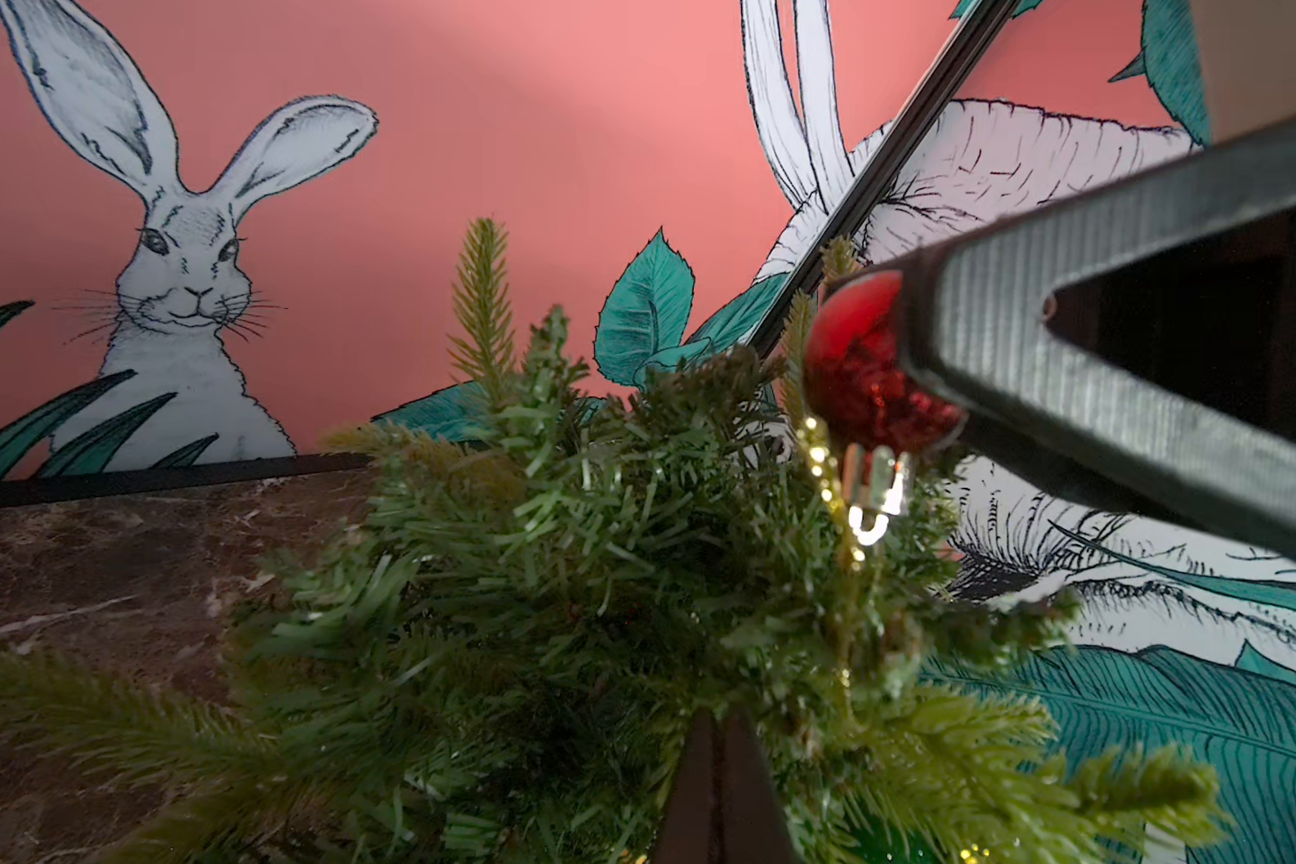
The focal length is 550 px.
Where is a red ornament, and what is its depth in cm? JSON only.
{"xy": [877, 409], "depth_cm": 8.0}
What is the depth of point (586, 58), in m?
0.446
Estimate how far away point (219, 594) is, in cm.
36.6
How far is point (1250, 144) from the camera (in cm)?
6.5
